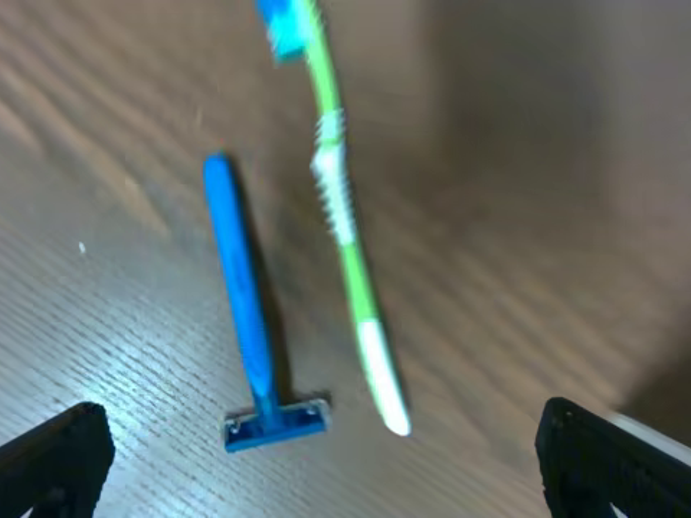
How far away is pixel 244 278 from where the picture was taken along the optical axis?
0.174m

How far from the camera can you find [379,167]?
0.194 metres

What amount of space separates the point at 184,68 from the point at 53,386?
0.138 m

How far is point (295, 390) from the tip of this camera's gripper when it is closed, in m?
0.100

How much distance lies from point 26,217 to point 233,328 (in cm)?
9.3

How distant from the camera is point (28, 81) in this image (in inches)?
6.87

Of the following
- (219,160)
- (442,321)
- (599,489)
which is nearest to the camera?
(599,489)

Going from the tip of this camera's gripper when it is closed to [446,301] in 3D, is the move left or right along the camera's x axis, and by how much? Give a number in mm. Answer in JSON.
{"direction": "right", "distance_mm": 50}

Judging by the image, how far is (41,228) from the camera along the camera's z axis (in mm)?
176

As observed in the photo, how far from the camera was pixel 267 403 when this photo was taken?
0.173 metres

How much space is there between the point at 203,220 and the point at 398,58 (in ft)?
0.340

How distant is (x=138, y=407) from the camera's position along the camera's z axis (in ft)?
0.599

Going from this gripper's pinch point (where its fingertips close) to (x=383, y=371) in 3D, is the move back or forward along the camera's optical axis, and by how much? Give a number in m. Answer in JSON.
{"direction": "forward", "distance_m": 0.092}

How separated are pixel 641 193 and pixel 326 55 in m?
0.147

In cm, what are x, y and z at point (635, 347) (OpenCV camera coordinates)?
(12.6, 3.9, 21.1)

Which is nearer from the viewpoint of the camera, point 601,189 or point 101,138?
point 101,138

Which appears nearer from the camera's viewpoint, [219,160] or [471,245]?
[219,160]

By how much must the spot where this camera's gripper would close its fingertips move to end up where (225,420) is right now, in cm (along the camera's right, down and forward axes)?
(-4.1, 3.2, 9.1)

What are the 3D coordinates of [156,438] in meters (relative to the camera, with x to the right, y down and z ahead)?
(-0.077, 0.073, 0.184)

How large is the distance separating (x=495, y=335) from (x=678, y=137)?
11.8 cm

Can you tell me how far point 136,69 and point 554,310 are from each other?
0.200 metres

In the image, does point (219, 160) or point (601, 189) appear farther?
point (601, 189)

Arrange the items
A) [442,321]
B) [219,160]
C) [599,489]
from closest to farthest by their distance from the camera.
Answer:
1. [599,489]
2. [219,160]
3. [442,321]

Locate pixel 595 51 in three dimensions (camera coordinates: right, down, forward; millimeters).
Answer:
(106, -89, 205)

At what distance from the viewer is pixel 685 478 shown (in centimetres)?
6.5

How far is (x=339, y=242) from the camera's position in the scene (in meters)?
0.190

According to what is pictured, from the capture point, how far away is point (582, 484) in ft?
0.276
